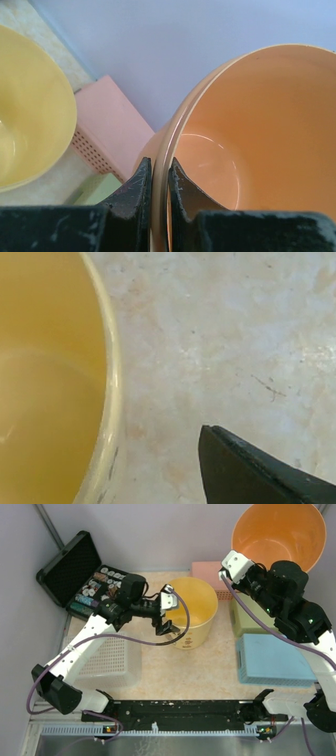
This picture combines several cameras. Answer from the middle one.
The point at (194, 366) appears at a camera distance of 44.3 centimetres.
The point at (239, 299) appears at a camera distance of 45.9 centimetres.
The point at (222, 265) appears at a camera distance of 46.8 centimetres.
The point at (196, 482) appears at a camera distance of 41.7 centimetres.
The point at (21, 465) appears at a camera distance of 37.4 centimetres.
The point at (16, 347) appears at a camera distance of 37.7 centimetres.
